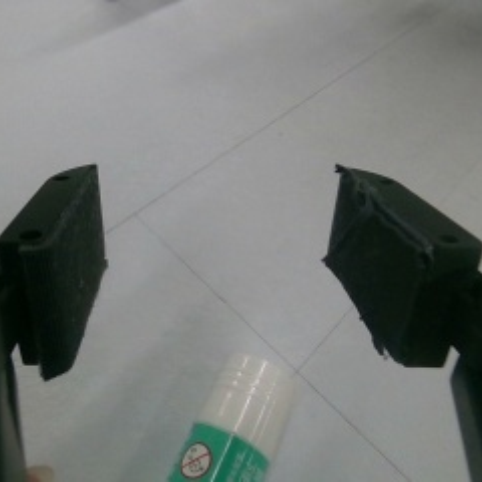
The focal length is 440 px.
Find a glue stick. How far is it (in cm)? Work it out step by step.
Position in the image: (235, 422)
Opposite edges: (201, 413), (276, 448)
Apparent size = √((276 - 201)² + (448 - 413)²) = 83 px
True size ≈ 2.4 cm
Distance from the camera = focal length × true size / apparent size = 440 × 2.4 / 83 = 12.7 cm
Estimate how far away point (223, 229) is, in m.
0.192
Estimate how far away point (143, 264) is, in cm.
17.8
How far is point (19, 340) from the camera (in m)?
0.084
